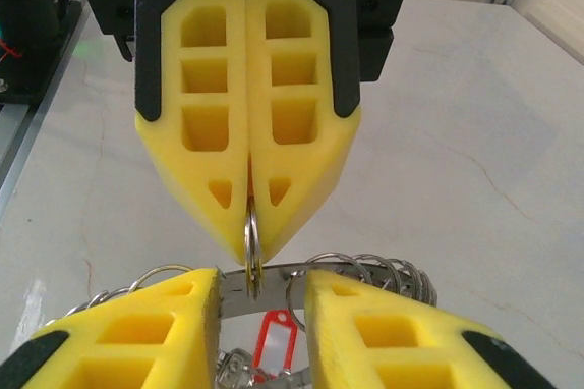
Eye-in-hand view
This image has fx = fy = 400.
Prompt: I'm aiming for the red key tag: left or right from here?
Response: right

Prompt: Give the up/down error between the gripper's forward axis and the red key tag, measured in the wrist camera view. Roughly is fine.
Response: down by 0.14m

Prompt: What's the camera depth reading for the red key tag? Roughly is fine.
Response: around 0.24m

